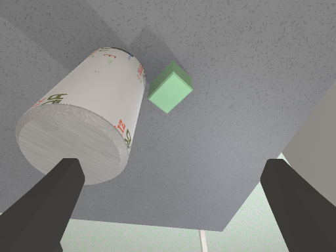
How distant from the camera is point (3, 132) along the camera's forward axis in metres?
0.26

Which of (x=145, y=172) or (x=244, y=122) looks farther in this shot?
(x=145, y=172)

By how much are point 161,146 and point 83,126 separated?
18.1 cm

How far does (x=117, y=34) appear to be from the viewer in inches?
7.28

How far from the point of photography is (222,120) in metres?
0.25

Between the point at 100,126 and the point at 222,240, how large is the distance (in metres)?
2.28

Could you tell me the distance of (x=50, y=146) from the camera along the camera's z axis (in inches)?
4.27

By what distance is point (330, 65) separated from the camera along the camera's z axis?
203 millimetres

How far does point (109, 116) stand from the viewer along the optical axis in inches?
4.21

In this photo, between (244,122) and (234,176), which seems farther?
(234,176)

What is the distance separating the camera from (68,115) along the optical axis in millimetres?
96

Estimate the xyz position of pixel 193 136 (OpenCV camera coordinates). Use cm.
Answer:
(3.5, 1.4, 26.2)

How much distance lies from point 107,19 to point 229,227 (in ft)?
6.64

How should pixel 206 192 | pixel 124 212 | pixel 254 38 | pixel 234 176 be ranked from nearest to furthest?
1. pixel 254 38
2. pixel 234 176
3. pixel 206 192
4. pixel 124 212

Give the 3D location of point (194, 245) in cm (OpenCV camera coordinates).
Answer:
(28.6, 128.0, 201.9)

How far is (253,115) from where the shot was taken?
0.24 m

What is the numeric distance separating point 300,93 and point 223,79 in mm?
96
